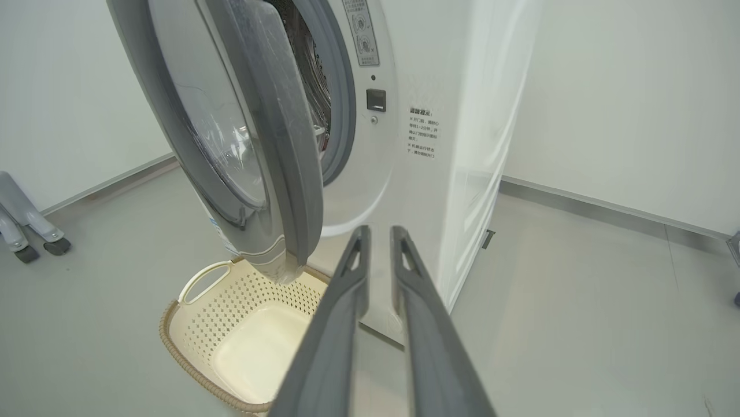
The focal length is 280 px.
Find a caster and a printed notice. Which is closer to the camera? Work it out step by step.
Caster: at (58, 248), depth ≈ 77.7 cm
Printed notice: at (422, 123), depth ≈ 27.1 cm
Comparison: 27.1 < 77.7
Closer to the camera: printed notice
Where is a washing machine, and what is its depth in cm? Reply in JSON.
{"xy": [386, 67], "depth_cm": 26.6}
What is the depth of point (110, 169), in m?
0.946
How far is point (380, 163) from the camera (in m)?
0.329
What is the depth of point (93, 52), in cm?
79.9
